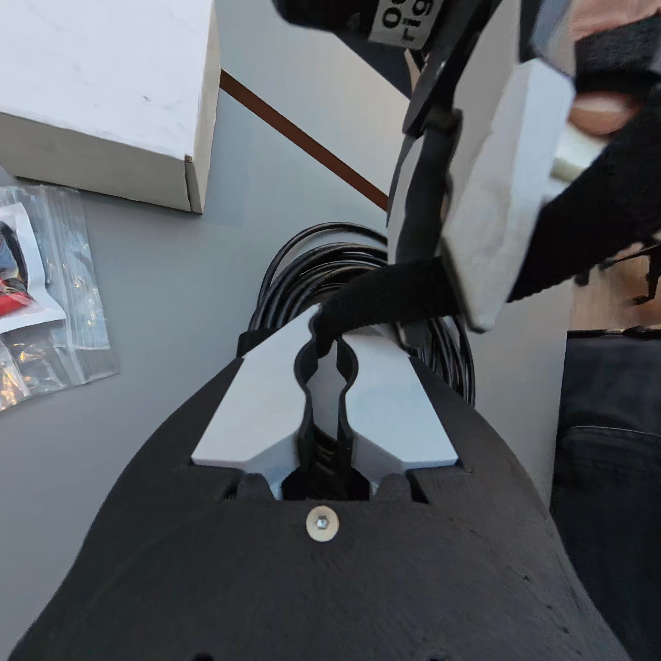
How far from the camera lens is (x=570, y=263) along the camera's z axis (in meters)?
0.063

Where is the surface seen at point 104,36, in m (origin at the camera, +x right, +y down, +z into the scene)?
(-0.135, -0.175, 0.165)

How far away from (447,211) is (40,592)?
0.811 feet

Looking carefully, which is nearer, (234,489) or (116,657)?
(116,657)

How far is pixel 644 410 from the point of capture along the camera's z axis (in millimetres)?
238

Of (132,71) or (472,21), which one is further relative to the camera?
(132,71)

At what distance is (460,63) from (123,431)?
246 mm

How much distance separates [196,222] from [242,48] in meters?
0.201

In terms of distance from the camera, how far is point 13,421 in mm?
148

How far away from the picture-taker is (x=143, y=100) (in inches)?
6.51

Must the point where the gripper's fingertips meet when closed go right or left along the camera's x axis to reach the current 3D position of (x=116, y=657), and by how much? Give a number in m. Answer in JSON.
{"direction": "left", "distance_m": 0.028}

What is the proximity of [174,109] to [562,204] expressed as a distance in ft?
0.703

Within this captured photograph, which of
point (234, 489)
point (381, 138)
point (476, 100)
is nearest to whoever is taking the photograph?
point (234, 489)

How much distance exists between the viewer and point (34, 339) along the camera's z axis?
15.8cm

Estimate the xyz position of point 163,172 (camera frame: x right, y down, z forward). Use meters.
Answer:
(-0.104, -0.099, 0.174)

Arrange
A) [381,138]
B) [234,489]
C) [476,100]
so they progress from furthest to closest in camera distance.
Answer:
[381,138] > [476,100] > [234,489]

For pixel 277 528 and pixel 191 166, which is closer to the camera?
pixel 277 528

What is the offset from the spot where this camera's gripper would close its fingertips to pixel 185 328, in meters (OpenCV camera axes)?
(-0.100, 0.013, 0.039)

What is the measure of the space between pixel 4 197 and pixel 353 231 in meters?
0.242

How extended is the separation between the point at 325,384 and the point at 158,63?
9.43 inches

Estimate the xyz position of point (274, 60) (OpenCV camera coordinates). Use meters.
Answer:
(-0.057, -0.274, 0.281)

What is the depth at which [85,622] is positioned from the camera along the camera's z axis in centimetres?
4.0

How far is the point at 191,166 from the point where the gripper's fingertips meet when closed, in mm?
124

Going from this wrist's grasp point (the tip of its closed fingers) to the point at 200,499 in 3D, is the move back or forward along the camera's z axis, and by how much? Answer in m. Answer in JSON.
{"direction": "back", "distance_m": 0.095}

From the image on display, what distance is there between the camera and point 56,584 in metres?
0.140

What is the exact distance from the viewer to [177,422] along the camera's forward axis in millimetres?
73

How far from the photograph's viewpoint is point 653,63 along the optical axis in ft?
0.253
